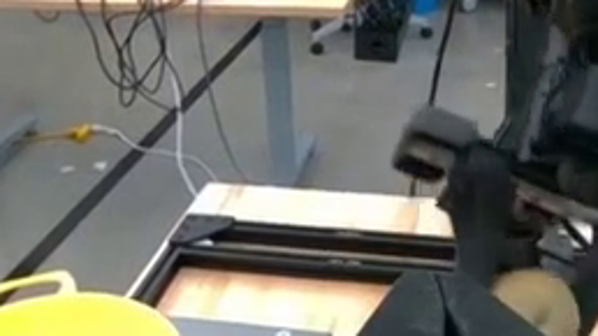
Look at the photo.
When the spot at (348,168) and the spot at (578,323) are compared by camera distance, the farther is the spot at (348,168).
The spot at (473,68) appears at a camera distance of 3.61 m.
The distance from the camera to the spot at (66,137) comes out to 3.15 m.
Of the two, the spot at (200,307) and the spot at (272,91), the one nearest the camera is the spot at (200,307).
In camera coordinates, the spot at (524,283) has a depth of 0.37 m.
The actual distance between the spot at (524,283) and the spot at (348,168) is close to 2.40 m.
